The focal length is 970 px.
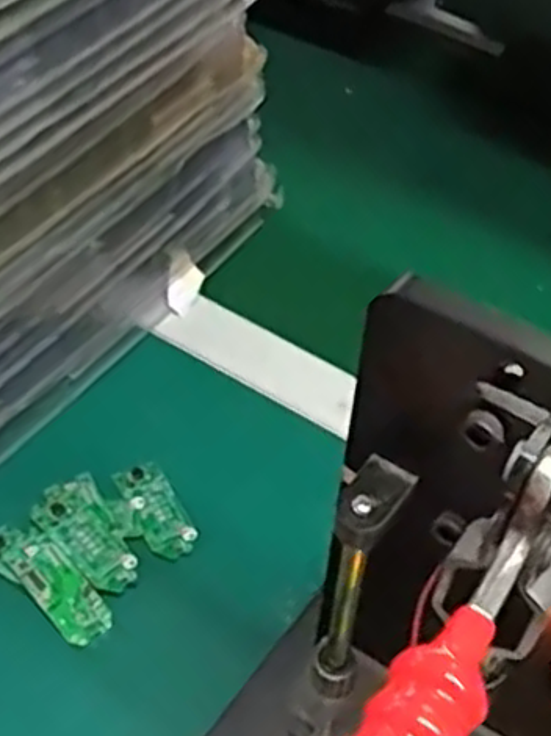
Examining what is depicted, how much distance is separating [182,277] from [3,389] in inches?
5.46

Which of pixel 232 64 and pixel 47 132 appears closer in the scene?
pixel 47 132

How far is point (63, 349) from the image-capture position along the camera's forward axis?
0.518 m

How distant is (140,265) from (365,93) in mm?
306

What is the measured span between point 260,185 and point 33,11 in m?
0.247

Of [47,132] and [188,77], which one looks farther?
[188,77]

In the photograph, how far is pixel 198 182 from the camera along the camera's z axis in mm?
572

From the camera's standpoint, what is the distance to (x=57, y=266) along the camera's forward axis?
19.29 inches

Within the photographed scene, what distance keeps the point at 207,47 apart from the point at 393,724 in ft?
1.406

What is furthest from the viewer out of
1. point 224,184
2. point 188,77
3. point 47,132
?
point 224,184

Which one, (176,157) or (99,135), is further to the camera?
(176,157)

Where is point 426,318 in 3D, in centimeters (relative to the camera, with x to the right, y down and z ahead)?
(3.7, -1.2, 23.6)

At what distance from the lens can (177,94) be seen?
1.733ft

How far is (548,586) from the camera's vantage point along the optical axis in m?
0.213

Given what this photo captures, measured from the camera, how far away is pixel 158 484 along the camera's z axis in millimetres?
488

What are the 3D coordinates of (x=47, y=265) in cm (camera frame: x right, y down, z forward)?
(-11.1, -4.9, 48.3)

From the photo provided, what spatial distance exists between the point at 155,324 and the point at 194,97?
0.128 metres

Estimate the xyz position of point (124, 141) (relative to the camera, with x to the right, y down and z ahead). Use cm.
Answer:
(-7.5, -11.2, 49.6)

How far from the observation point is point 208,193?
586 millimetres

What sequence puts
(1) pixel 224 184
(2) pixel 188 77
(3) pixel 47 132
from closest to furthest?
(3) pixel 47 132 → (2) pixel 188 77 → (1) pixel 224 184

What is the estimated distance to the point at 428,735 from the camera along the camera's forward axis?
6.79 inches

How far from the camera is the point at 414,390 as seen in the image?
252mm

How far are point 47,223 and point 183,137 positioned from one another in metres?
0.110
